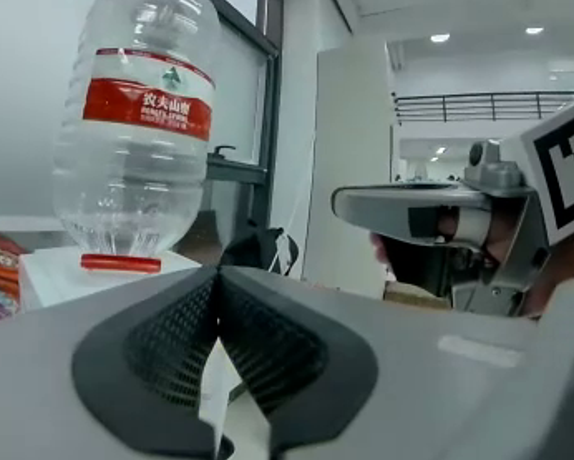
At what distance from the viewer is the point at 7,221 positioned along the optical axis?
39.1cm

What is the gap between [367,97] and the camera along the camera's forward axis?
1.21 metres

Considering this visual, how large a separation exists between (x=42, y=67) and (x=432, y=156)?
6.39m

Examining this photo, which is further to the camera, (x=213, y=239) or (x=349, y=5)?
(x=349, y=5)

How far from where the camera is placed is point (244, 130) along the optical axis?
1.22 m

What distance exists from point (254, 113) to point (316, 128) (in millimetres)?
354

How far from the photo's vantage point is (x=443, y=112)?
520.4cm

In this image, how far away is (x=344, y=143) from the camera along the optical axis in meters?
1.29

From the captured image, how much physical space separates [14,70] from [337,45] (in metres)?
2.09

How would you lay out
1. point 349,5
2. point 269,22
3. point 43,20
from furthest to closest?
1. point 349,5
2. point 269,22
3. point 43,20

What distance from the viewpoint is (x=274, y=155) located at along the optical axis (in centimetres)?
141.7

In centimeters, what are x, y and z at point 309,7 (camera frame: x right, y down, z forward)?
(24.1, -138.0, 122.9)

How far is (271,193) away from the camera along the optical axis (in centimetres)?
145.9

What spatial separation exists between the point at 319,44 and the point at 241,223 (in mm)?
1187

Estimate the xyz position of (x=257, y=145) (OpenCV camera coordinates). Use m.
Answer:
(-0.152, -0.472, 1.357)

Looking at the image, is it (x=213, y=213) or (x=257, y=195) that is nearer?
(x=213, y=213)

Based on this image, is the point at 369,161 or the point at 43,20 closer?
the point at 43,20

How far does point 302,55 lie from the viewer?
129.3cm

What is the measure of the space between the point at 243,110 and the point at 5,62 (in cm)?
104.7

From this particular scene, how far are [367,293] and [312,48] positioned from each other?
4.542 ft

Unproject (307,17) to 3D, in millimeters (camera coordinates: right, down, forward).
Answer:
(218, -1300, 1243)

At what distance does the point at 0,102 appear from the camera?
0.29 meters

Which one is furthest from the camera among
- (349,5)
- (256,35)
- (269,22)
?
(349,5)
